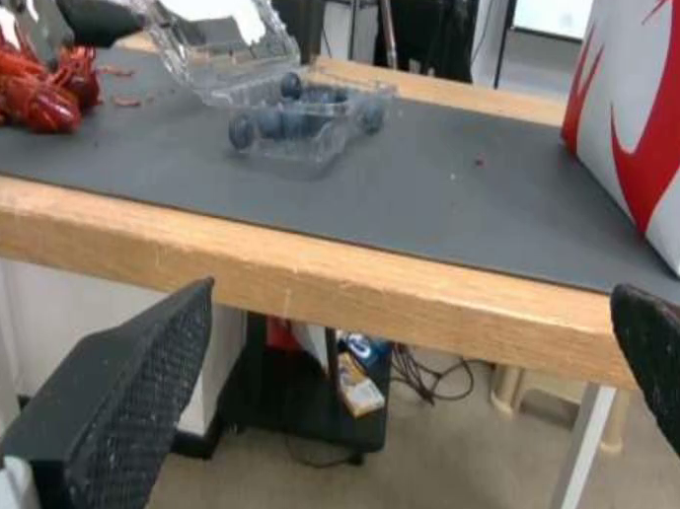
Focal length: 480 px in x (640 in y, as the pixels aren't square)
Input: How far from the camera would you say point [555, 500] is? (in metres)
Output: approximately 0.976 m
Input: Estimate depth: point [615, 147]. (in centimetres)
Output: approximately 34.9 cm
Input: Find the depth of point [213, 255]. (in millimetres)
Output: approximately 235 mm
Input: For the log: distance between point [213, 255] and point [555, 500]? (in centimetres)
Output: approximately 98.5 cm
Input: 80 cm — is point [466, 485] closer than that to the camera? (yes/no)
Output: no
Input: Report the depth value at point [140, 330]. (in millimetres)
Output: approximately 95 mm
